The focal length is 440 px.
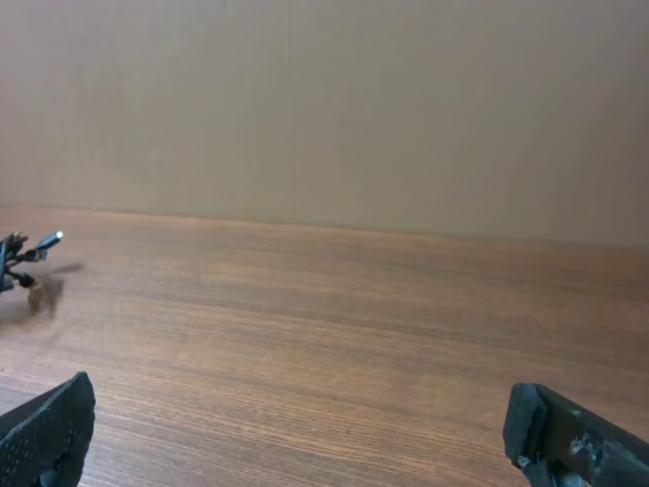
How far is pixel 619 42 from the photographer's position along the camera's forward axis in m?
0.489

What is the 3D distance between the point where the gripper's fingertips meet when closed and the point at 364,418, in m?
0.254

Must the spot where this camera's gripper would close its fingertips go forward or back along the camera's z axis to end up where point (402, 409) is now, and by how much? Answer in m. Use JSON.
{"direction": "forward", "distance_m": 0.241}

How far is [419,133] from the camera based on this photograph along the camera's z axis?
576mm

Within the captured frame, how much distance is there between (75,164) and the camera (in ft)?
2.356

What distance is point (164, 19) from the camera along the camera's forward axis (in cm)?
58.6

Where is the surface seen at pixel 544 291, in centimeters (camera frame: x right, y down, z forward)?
(23.8, 5.2, 48.3)

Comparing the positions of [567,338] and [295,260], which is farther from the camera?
[295,260]

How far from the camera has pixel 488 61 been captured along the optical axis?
525 mm

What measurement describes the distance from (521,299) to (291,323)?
24.4 cm

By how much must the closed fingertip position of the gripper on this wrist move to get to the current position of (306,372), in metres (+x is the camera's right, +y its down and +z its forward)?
(-0.012, 0.075, 0.277)

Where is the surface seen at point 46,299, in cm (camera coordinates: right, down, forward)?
(-31.7, 6.4, 48.5)

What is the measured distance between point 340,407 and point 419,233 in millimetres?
345

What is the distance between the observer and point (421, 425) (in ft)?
1.053

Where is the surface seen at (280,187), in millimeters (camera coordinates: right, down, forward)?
(-66, -84, 653)

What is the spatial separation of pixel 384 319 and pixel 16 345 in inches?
14.16

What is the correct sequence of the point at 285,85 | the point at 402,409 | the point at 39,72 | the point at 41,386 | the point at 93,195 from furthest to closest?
1. the point at 93,195
2. the point at 39,72
3. the point at 285,85
4. the point at 41,386
5. the point at 402,409

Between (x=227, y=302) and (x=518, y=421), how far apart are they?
406mm

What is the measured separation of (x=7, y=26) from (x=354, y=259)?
631 millimetres

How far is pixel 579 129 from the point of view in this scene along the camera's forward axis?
53.4 centimetres

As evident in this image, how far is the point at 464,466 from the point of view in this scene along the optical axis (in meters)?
0.291

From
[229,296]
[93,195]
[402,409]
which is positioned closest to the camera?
[402,409]

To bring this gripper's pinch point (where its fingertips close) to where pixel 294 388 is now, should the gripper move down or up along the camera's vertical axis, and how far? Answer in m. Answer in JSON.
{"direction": "down", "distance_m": 0.084}

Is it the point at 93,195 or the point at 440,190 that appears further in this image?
the point at 93,195

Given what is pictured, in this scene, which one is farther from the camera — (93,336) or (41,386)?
(93,336)

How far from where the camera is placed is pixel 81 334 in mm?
424
